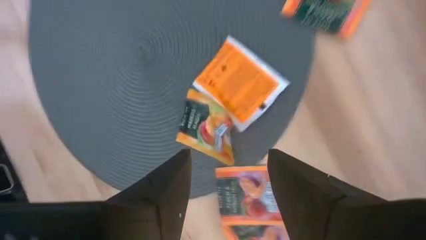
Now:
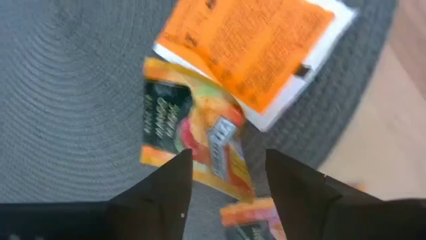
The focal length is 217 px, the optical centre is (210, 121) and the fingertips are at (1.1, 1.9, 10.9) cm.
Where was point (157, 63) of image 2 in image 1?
[193, 91]
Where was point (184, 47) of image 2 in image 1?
[208, 86]
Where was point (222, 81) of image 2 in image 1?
[225, 105]
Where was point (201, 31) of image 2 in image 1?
[217, 80]
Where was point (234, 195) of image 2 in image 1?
[223, 161]
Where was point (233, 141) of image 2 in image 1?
[226, 134]
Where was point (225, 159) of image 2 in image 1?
[221, 143]
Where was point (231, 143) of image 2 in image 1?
[225, 135]
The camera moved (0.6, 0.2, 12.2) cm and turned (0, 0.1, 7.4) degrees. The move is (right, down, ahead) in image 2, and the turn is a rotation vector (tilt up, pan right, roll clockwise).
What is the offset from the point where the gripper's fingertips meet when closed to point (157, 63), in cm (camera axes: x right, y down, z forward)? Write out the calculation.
In image 1: (193, 91)
Lens distortion: small
Without the rotation = (193, 91) rotated by (0, -0.1, -7.4) degrees = (189, 93)
Shift in x = 189 − 157 = 32 px
Pixels from centre = 189 − 210 = -21 px
Depth = (focal length × move right − pixels from centre × move ahead) / shift = (217 × 0.6 − (-21) × 12.2) / 32 = (130.2 − (-256.2)) / 32 = 386.4 / 32 = 12.1 cm
Right of the camera = (x − centre x) × depth / focal length = (157 − 210) × 12.1 / 217 = -3.0 cm
Down from the camera = (y − centre y) × depth / focal length = (63 − 121) × 12.1 / 217 = -3.2 cm
From the fingertips = (right, down, depth) − fingertips = (-3.0, -3.2, 12.1) − (1.1, 1.9, 10.9) = (-4.1, -5.1, 1.2) cm
Between the fingers? no
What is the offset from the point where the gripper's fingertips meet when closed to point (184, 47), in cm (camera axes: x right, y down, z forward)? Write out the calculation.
In image 1: (208, 86)
Lens distortion: small
Without the rotation = (208, 86) rotated by (0, -0.1, -7.4) degrees = (203, 87)
Shift in y = 87 − 47 = 40 px
Pixels from centre = 87 − 121 = -34 px
Depth = (focal length × move down − pixels from centre × move ahead) / shift = (217 × 0.2 − (-34) × 12.2) / 40 = (43.4 − (-414.8)) / 40 = 458.2 / 40 = 11.5 cm
Right of the camera = (x − centre x) × depth / focal length = (184 − 210) × 11.5 / 217 = -1.4 cm
Down from the camera = (y − centre y) × depth / focal length = (47 − 121) × 11.5 / 217 = -3.9 cm
From the fingertips = (right, down, depth) − fingertips = (-1.4, -3.9, 11.5) − (1.1, 1.9, 10.9) = (-2.5, -5.8, 0.6) cm
Between the fingers? no
